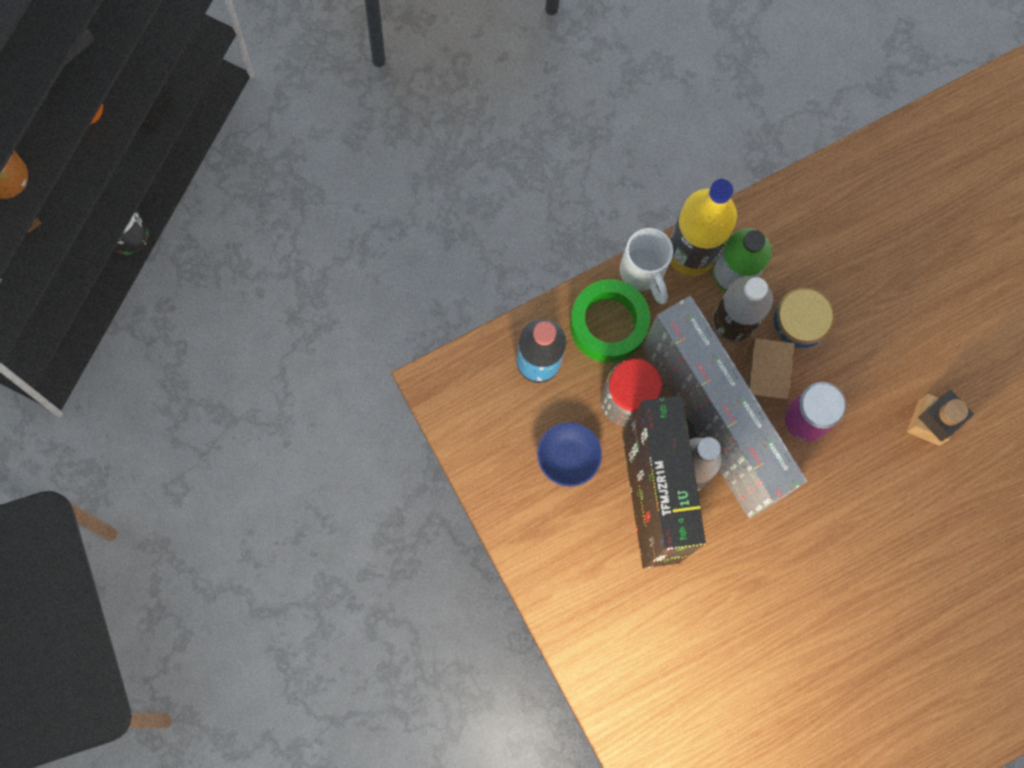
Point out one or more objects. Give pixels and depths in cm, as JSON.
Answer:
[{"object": "can", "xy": [815, 411], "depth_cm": 241.5}]

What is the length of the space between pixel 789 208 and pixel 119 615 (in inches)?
62.14

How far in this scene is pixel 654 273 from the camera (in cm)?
247.2

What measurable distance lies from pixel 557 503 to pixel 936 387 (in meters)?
0.586

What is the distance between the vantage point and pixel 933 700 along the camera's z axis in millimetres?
2463

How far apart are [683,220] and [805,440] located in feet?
1.253

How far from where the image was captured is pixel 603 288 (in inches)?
99.09

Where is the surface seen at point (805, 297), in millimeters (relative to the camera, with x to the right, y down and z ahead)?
(430, -127, 2537)

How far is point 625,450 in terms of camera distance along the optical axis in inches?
98.67

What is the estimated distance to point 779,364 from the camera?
8.160 ft

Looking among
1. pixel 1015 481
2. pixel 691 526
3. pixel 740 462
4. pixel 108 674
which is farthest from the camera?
pixel 108 674

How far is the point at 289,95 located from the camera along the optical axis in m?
3.587

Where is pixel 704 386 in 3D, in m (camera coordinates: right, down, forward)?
(0.260, 0.003, 2.339)

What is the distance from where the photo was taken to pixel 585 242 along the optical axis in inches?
139.55

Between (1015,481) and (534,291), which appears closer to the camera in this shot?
(1015,481)

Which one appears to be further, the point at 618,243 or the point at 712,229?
the point at 618,243

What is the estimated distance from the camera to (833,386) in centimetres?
242.4

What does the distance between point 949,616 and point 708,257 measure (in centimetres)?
62.1
